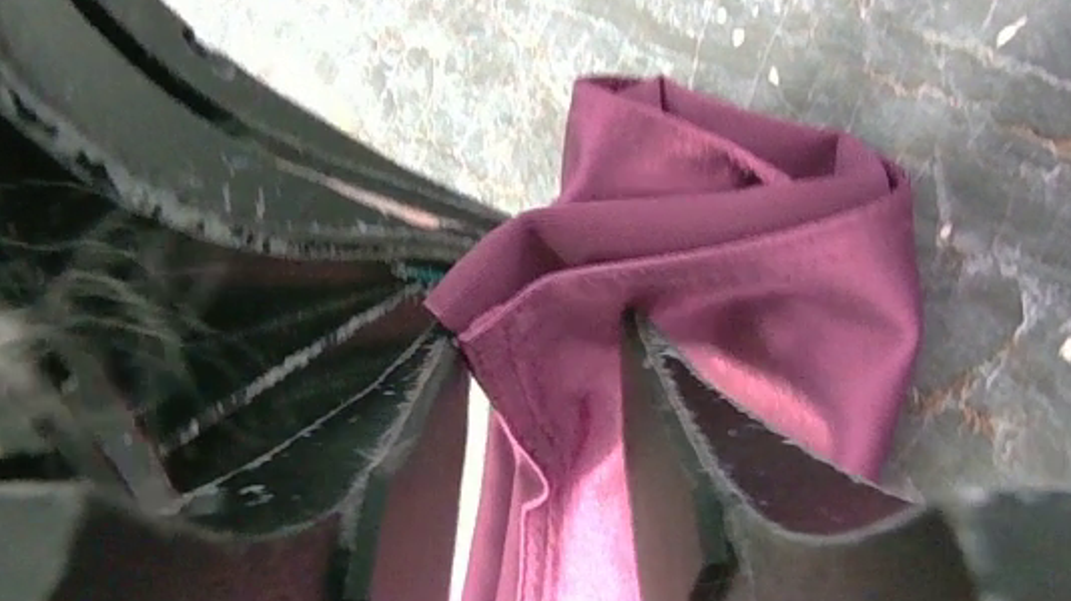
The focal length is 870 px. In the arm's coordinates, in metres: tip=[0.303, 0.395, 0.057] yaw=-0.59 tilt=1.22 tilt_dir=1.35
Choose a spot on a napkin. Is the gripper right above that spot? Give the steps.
Napkin: pixel (751, 235)
Going straight down, the gripper lands at: (544, 334)
Error right in the image: about 0.033 m
Error up in the image: about 0.016 m
Image right, in the arm's axes = (cos(yaw), sin(yaw)) = (cos(-0.59), sin(-0.59)) = (0.831, -0.556)
Image up, in the arm's axes = (-sin(yaw), cos(yaw)) = (0.556, 0.831)
Move = error right * image right + error up * image up = 0.033 * (0.831, -0.556) + 0.016 * (0.556, 0.831) = (0.036, -0.005) m
Goal = tip + move = (0.303, 0.395) + (0.036, -0.005) = (0.339, 0.390) m
Distance to move = sqrt(0.036^2 + (-0.005)^2) = 0.036 m
Lined up (within 0.02 m)? 0.036 >= 0.02, so no
